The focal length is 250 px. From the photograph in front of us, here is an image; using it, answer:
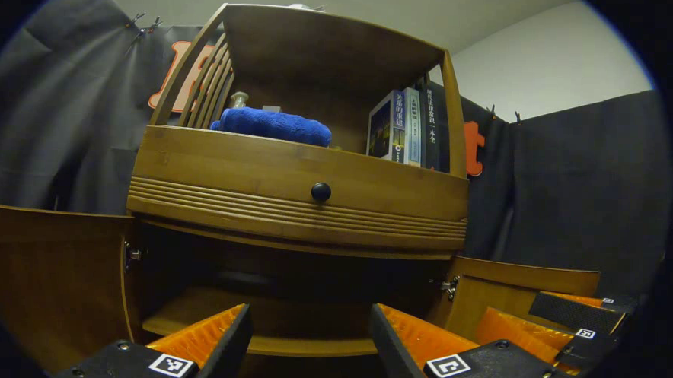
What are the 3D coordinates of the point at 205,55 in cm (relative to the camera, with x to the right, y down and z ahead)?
(-44.8, -54.9, 65.0)

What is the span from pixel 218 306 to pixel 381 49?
78.8 centimetres

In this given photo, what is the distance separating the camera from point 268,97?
2.229ft

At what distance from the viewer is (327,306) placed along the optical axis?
21.09 inches

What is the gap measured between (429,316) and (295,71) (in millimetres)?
781

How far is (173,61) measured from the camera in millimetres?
593

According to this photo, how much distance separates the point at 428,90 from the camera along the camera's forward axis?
1.643 feet

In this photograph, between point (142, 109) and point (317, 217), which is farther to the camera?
point (142, 109)

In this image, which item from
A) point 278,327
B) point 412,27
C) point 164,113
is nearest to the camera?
point 164,113

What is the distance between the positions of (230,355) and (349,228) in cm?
24.7

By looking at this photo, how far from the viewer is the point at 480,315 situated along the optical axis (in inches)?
10.05

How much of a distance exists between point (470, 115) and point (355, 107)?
45.4 centimetres

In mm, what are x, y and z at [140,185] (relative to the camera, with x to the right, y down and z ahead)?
(-267, -7, 255)

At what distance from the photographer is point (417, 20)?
110.7 cm

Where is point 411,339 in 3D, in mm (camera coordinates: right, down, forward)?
(38, 82, 93)

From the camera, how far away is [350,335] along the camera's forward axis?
391 millimetres

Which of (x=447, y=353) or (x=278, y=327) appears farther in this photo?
(x=278, y=327)

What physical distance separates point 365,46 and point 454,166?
0.399 metres

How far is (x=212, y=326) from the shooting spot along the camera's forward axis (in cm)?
9.9

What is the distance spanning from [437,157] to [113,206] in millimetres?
838

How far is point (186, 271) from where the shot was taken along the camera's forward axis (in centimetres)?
51.2

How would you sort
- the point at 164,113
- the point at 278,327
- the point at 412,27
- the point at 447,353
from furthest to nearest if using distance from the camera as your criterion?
the point at 412,27, the point at 278,327, the point at 164,113, the point at 447,353

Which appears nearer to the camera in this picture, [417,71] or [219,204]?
[219,204]
